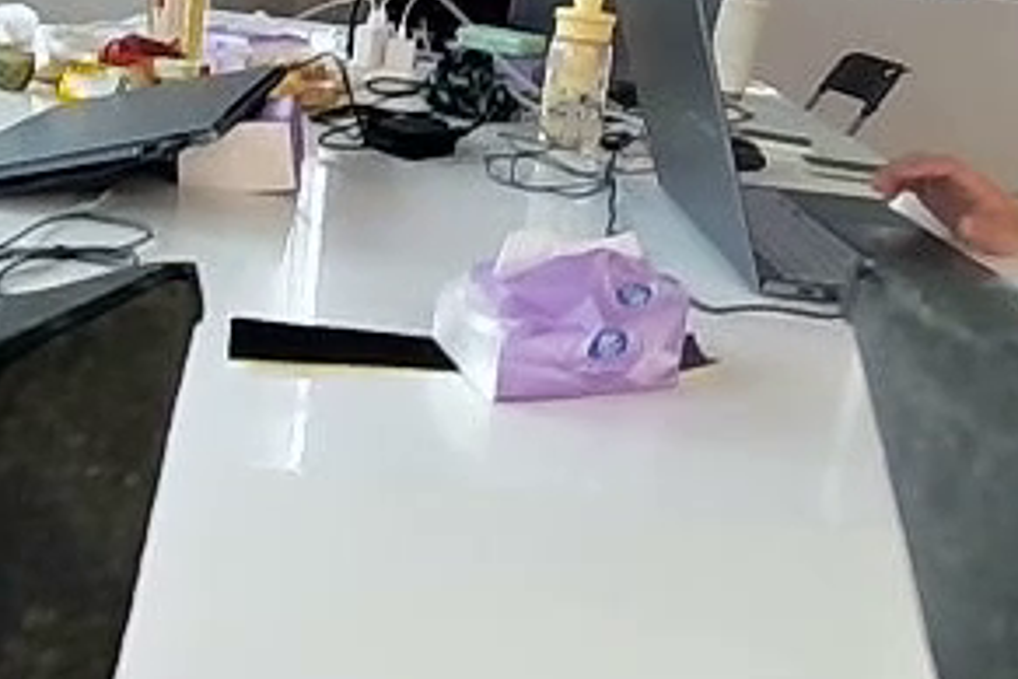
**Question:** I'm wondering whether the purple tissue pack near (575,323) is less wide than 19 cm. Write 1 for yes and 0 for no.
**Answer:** 1

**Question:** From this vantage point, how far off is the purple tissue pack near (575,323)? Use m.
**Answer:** 0.578 m.

